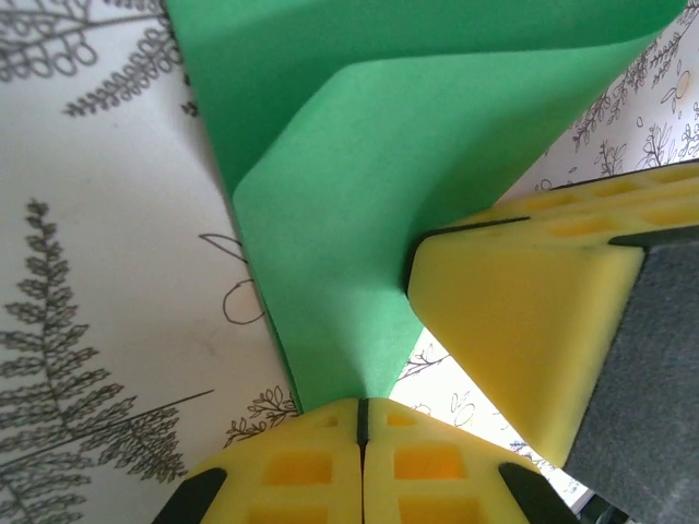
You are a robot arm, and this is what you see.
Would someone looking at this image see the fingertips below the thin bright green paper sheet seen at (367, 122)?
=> yes
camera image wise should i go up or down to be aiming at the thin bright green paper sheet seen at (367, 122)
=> up
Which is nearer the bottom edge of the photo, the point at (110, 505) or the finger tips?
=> the point at (110, 505)
